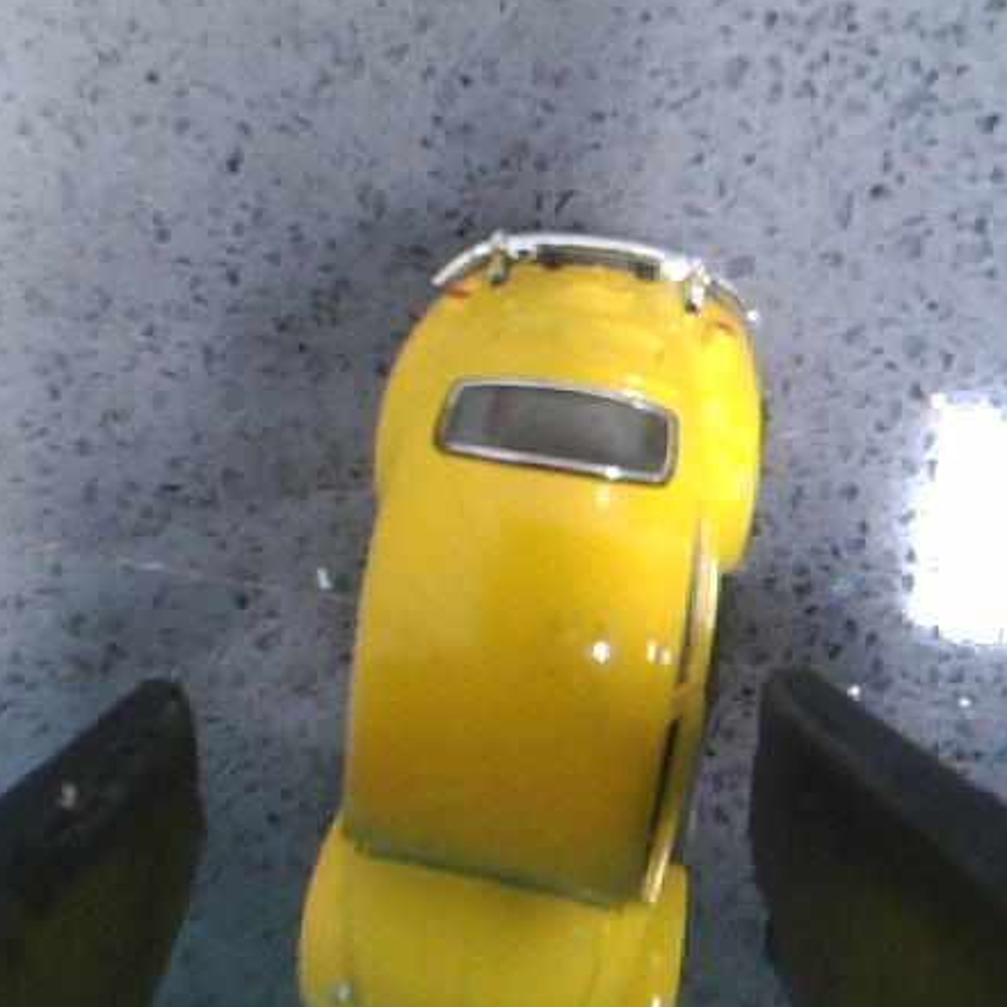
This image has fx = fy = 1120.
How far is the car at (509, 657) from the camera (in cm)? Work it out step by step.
Actual size ≈ 3.5 cm
Opposite edges: (357, 634), (705, 688)
Size in pixels = √((705 - 357)² + (688 - 634)²) = 352 px
Distance = focal length · actual size / size in pixels = 1120 · 3.5 / 352 = 11.1 cm
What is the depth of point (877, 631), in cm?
14.6
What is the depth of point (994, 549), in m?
0.142
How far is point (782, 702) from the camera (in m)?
0.105
